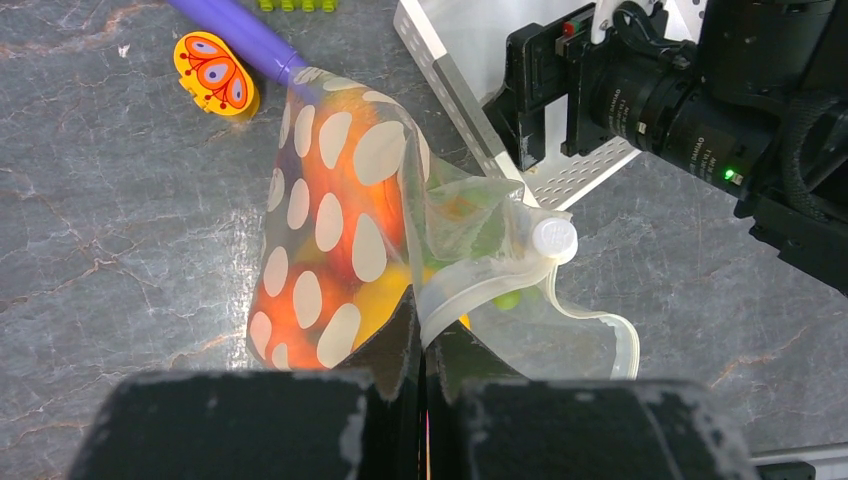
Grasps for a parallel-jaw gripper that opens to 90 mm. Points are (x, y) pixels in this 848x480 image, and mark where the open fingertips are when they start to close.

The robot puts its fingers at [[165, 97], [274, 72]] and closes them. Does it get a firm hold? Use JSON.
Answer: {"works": true}

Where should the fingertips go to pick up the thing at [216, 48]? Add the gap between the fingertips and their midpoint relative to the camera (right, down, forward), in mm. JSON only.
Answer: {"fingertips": [[184, 108], [254, 62]], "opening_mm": 64, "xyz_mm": [-164, -122, 335]}

